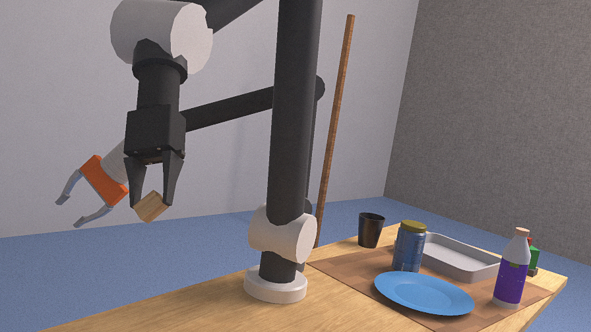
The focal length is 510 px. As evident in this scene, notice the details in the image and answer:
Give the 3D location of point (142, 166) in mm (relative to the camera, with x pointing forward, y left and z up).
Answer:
(712, 213, -1)

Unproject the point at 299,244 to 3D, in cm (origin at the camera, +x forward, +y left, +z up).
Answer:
(103.9, -0.9, -16.0)

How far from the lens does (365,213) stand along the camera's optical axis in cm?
153.9

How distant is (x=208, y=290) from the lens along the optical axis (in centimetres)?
107.2

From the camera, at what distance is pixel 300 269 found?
4.012ft

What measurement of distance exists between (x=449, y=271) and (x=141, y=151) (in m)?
0.95

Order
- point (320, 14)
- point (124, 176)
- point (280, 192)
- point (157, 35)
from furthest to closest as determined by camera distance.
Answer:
point (124, 176) → point (280, 192) → point (320, 14) → point (157, 35)

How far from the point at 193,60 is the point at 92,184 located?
19.35 inches

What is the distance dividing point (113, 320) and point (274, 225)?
349 mm

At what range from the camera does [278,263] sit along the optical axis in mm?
1063

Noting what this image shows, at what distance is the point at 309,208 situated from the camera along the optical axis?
1.19 meters

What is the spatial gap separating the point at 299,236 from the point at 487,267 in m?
0.62

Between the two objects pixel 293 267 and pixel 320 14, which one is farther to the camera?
pixel 293 267

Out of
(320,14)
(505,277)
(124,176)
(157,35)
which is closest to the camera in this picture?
(157,35)

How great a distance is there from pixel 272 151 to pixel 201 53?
285mm

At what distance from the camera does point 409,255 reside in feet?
4.30

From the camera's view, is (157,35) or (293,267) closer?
(157,35)

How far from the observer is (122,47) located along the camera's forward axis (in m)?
0.77

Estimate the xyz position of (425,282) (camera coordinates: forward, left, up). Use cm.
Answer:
(126.5, -32.1, -29.0)

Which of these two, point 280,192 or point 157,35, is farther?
point 280,192

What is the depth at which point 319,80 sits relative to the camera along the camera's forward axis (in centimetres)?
113.6

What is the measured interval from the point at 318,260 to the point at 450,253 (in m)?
0.47

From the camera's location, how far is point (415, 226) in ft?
4.29
